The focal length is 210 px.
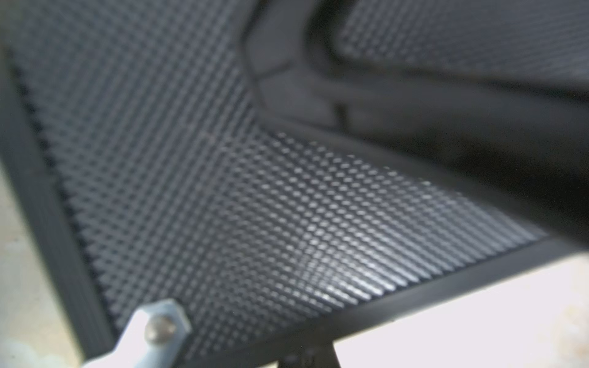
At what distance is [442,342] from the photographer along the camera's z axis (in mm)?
117

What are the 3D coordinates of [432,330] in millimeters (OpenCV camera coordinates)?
(75, 73, 116)

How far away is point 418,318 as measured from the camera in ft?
0.375

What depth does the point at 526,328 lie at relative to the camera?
12.4 centimetres

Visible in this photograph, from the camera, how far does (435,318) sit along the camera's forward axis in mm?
115

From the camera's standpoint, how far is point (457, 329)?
0.387ft

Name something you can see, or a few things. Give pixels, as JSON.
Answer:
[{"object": "metal corner bracket", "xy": [155, 328]}]

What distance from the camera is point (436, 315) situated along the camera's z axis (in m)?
0.115

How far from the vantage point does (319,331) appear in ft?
0.164

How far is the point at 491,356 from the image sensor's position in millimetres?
122

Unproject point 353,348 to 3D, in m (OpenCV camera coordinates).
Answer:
(0.029, 0.079, 0.111)
